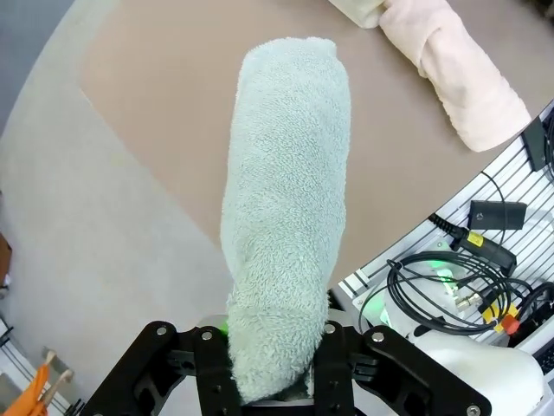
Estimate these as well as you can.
The real-world distance between point (186, 97) and point (458, 117) is approximately 38 cm.
Seen from the camera, point (347, 46) lies at a depth of 38 cm.
The camera is separated from point (186, 97) by 44 cm.
